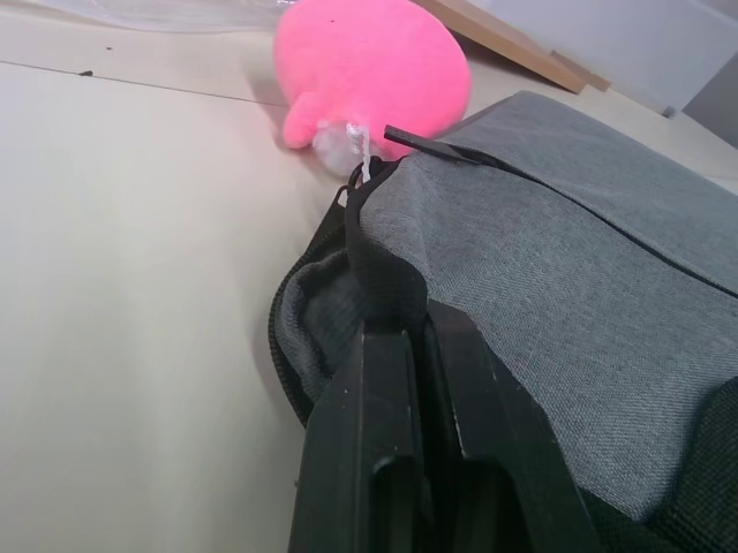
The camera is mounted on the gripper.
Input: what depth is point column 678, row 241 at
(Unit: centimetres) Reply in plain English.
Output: From the lens, point column 678, row 241 is about 16.3 centimeters away.
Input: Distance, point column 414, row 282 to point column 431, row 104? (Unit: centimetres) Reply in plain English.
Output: The distance of point column 414, row 282 from point column 431, row 104 is about 14.3 centimeters.
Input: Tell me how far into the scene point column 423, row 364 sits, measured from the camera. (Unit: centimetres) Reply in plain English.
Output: From where the picture was taken, point column 423, row 364 is about 7.3 centimeters away.
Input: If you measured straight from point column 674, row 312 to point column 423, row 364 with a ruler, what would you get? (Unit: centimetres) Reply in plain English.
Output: A straight line from point column 674, row 312 to point column 423, row 364 would be 9.6 centimeters long.
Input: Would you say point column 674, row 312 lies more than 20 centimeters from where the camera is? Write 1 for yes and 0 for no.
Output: 0
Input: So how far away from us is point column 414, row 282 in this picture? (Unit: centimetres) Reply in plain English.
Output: The estimated depth of point column 414, row 282 from the camera is 9.1 centimeters.
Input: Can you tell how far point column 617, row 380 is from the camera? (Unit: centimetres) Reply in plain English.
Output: The distance between the lens and point column 617, row 380 is 10.3 centimeters.
